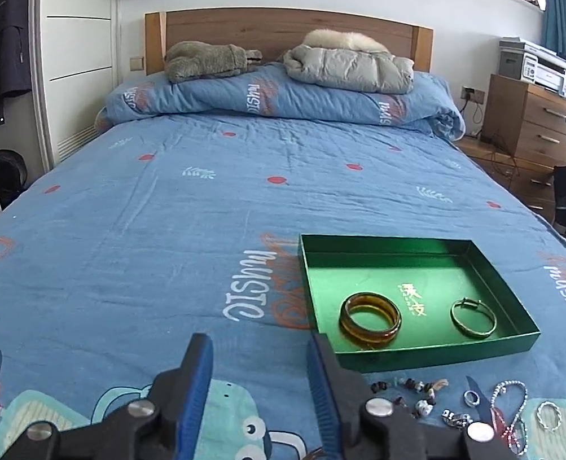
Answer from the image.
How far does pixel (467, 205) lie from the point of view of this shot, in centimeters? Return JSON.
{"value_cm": 76.1}
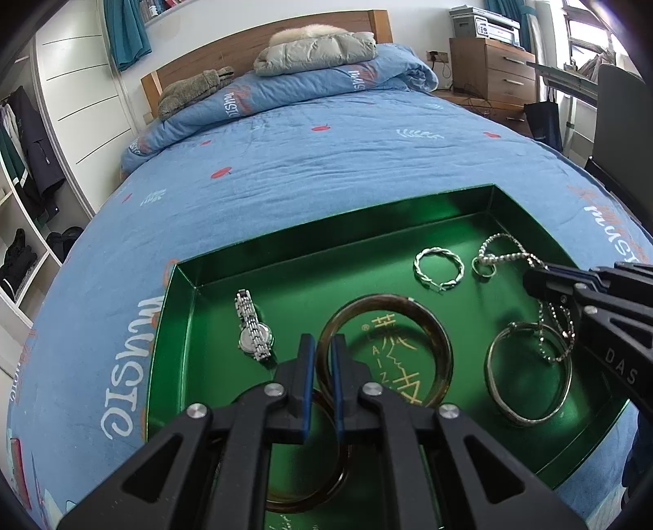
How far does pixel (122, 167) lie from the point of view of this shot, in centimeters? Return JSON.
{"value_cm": 86.5}
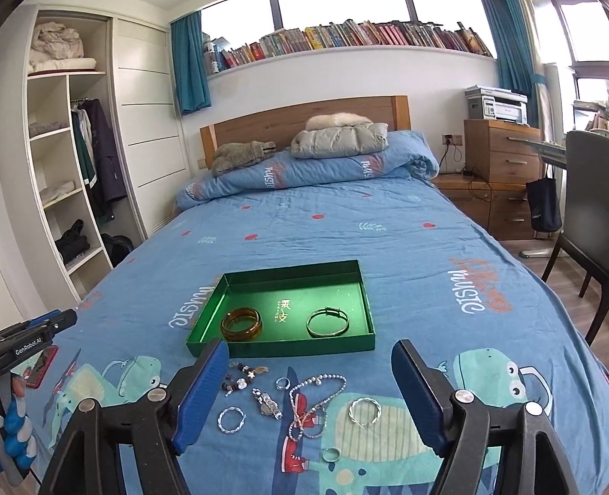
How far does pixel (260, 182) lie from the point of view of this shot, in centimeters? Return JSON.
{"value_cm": 146.7}
